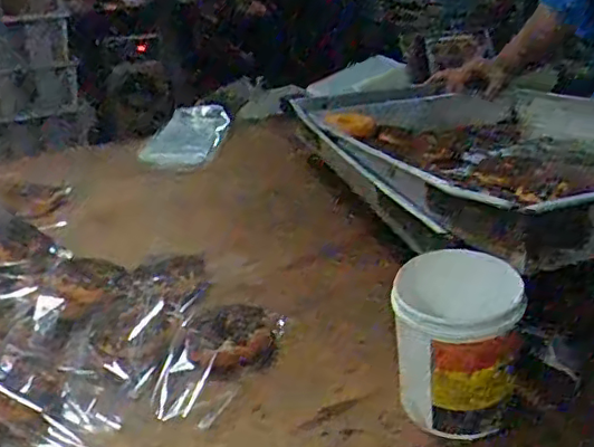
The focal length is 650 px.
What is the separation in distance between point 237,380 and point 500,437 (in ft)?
0.816

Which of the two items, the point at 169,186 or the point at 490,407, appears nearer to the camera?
the point at 490,407

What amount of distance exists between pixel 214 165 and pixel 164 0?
0.317 meters

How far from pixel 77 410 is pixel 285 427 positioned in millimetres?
189

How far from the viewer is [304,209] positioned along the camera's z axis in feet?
3.790

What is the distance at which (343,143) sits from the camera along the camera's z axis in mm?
882

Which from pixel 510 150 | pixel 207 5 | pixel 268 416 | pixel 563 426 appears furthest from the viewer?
pixel 207 5

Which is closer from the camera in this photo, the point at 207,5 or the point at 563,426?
the point at 563,426

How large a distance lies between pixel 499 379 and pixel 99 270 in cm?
45.6

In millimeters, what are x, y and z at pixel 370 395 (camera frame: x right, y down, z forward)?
(70, 163, 621)

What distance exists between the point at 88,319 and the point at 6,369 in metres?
0.099

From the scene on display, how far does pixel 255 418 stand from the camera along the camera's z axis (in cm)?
60.1

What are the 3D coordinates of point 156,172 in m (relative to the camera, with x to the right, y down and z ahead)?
(-0.253, -0.092, 1.188)

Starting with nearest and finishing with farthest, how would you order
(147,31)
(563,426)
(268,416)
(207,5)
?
(563,426) < (268,416) < (207,5) < (147,31)

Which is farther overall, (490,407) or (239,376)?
(239,376)

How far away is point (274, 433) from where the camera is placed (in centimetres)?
58.5

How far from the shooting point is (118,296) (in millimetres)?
715

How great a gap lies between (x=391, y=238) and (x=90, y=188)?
0.599 meters

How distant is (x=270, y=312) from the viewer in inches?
28.29

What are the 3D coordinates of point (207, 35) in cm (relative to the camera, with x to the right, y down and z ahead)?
(-17.1, -35.9, 125.1)

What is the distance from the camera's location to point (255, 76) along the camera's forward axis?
4.154 ft

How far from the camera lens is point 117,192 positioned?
1188 millimetres

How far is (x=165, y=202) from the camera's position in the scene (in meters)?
1.211
